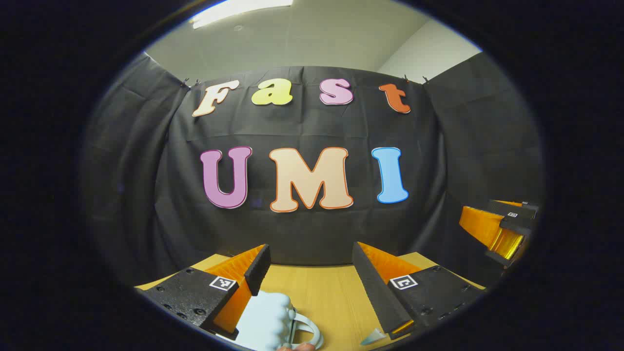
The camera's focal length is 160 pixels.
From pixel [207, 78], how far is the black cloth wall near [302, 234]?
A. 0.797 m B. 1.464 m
B.
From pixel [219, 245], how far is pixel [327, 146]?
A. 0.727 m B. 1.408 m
A.
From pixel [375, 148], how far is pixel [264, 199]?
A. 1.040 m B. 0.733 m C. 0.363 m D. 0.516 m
D.
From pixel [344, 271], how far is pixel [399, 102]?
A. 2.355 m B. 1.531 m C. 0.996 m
C.
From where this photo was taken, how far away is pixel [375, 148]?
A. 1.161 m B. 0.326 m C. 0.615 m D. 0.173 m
C.
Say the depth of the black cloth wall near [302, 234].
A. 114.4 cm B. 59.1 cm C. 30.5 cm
B.
